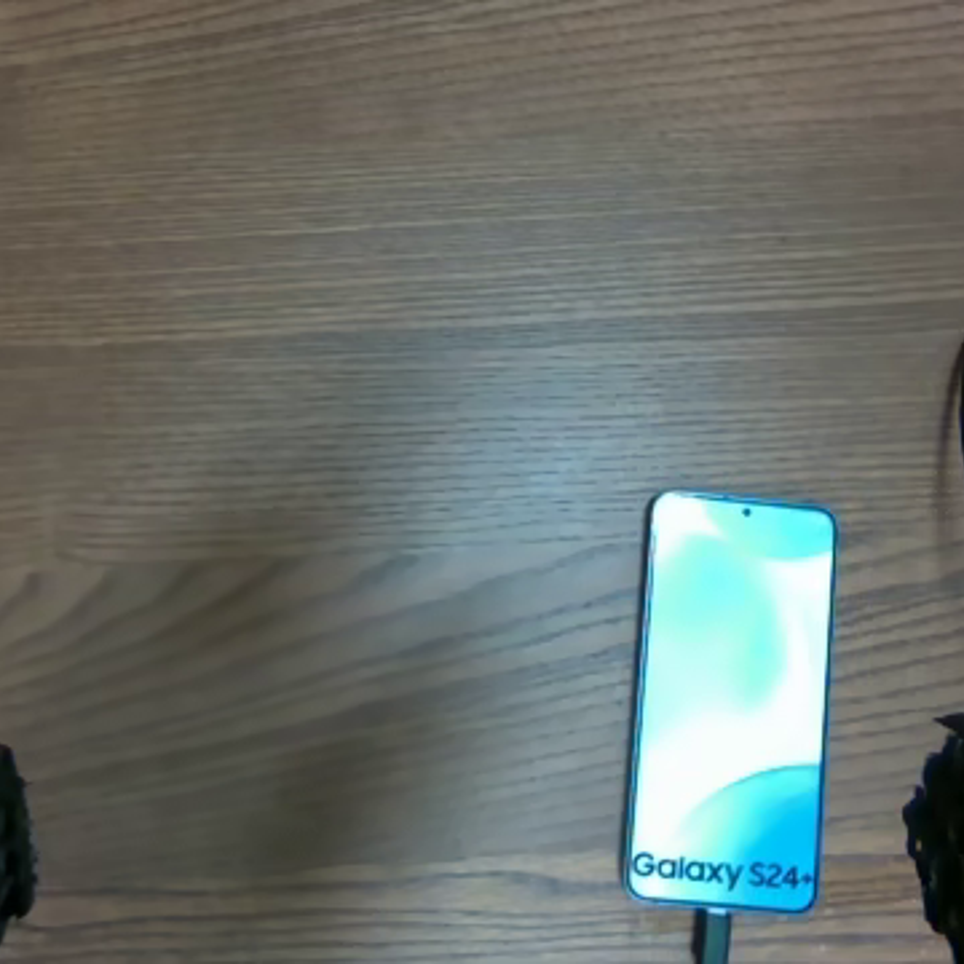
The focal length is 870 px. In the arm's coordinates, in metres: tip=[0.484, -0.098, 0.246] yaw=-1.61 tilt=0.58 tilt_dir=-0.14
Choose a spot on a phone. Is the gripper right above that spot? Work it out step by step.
Phone: at (732, 673)
Where the gripper would land: (399, 646)
Offset right in the image ≈ 0.130 m
Offset up in the image ≈ -0.009 m
Image right, in the arm's axes = (cos(yaw), sin(yaw)) = (cos(-1.61), sin(-1.61)) = (-0.039, -0.999)
Image up, in the arm's axes = (-sin(yaw), cos(yaw)) = (0.999, -0.039)
Move = offset right × image right + offset up × image up = 0.130 × (-0.039, -0.999) + (-0.009) × (0.999, -0.039) = (-0.014, -0.130) m
Target = tip + move = (0.484, -0.098) + (-0.014, -0.130) = (0.470, -0.228) m
Length of the move = √((-0.014)² + (-0.130)²) = 0.131 m
Lined up (within 0.02 m)? 0.131 ≥ 0.02, so no
